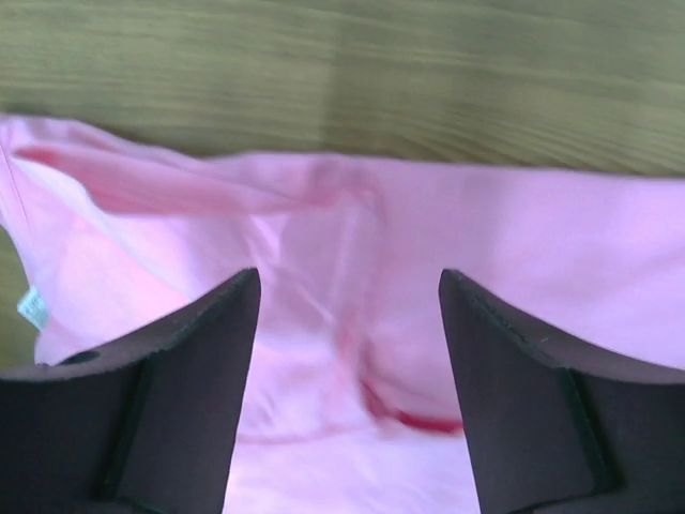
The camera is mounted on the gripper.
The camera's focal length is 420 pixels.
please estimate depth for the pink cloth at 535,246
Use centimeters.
19.0 centimeters
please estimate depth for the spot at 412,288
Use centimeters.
20.5 centimeters
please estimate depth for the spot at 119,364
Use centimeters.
6.3 centimeters
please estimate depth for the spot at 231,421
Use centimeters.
11.5 centimeters
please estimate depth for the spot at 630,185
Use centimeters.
17.8 centimeters
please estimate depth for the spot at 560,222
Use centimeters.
18.7 centimeters
